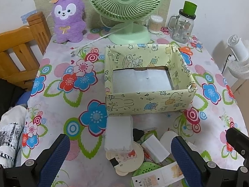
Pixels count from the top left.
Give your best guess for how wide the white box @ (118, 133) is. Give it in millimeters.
57 millimeters
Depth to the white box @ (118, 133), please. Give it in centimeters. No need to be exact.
27 centimeters
